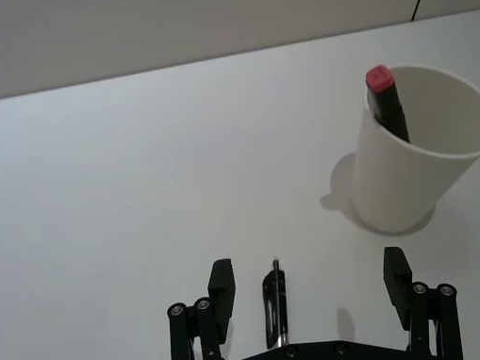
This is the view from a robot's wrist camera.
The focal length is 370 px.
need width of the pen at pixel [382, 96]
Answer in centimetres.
The pen at pixel [382, 96]: about 1.6 cm.
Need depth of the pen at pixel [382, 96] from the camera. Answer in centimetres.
I'd say 19.6 cm.
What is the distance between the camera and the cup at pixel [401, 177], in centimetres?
Roughly 23.1 cm from the viewpoint.
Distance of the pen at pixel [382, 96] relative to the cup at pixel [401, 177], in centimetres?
~6.1 cm
